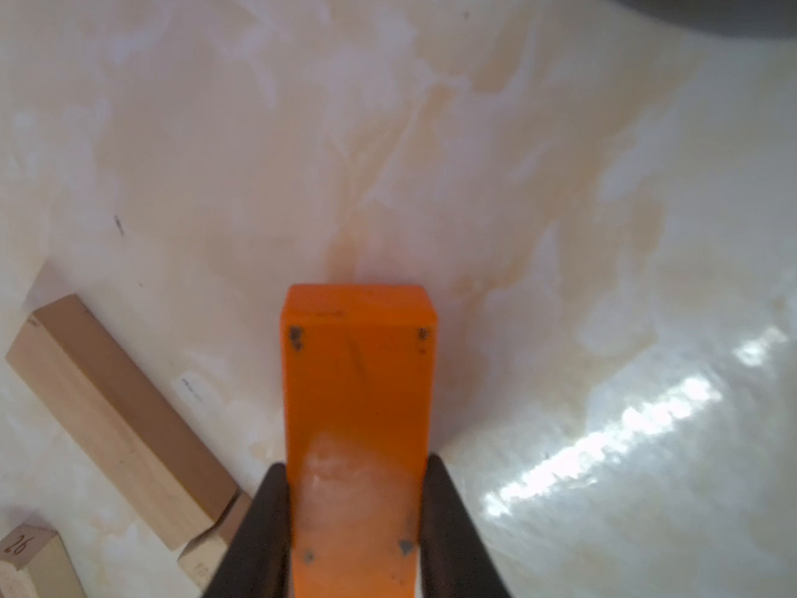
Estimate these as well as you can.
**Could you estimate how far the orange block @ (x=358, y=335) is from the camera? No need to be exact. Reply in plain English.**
Estimated at 0.07m.

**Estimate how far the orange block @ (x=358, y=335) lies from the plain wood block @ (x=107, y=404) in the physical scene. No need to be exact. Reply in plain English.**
About 0.09m apart.

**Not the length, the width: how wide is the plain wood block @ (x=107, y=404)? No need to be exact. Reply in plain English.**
It measures about 0.03m.

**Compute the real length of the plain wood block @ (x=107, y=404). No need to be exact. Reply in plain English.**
Probably 0.08m.

